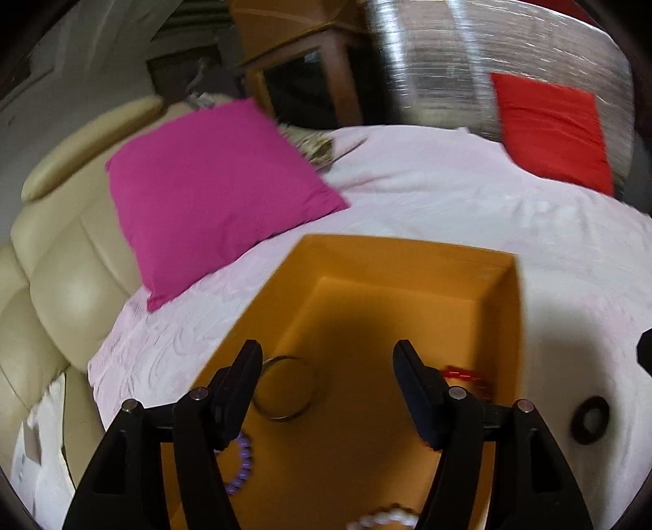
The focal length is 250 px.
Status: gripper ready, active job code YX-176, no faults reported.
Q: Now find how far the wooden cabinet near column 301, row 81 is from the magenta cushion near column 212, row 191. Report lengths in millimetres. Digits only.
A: 637
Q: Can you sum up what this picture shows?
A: Black gripper fingers reach over an open orange box holding bracelets and a ring-shaped band, set on a pale bedspread with bright cushions behind it.
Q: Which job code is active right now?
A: The active job code is YX-176.
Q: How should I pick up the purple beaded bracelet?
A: Gently pinch the beads and lift without pulling.
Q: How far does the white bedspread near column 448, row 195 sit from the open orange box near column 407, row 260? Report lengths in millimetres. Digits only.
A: 264
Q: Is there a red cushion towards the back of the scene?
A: Yes, at the upper right.
